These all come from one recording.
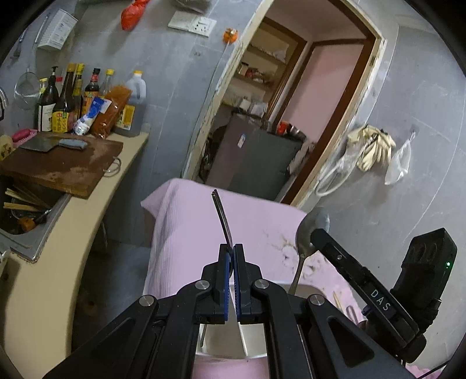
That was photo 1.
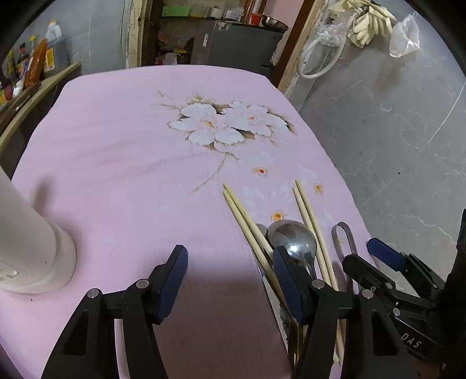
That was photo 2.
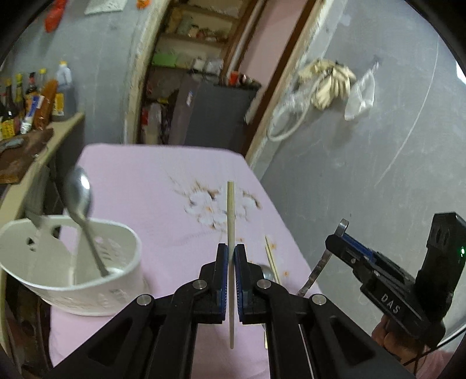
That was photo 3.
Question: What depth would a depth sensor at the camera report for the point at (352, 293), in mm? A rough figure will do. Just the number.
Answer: 584

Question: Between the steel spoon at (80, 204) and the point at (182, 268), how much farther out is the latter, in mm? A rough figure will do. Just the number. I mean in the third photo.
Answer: 136

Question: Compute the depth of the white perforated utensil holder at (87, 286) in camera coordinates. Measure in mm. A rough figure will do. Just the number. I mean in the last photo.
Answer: 96

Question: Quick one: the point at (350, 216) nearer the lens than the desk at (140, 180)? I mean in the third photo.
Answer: No

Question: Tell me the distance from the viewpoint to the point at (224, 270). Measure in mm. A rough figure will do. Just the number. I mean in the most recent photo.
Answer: 88

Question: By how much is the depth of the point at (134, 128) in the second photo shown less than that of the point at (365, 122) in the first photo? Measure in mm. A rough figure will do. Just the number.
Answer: 601

